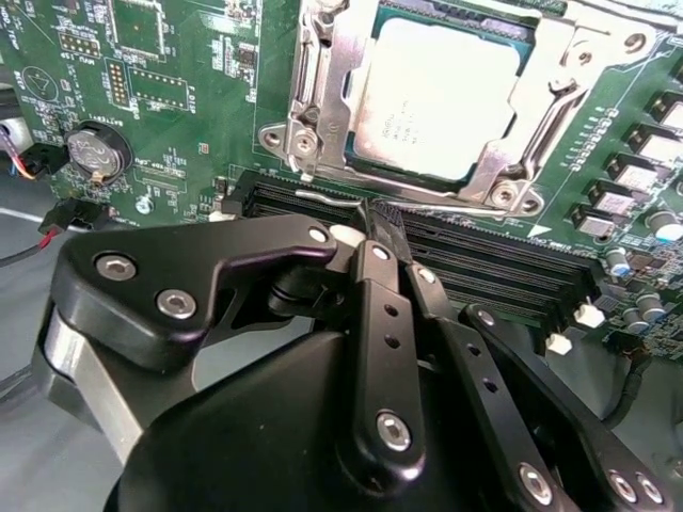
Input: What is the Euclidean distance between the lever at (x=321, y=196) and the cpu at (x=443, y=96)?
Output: 56 mm
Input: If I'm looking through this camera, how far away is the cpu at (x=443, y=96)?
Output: 121 mm
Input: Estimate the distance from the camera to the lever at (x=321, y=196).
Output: 156 mm
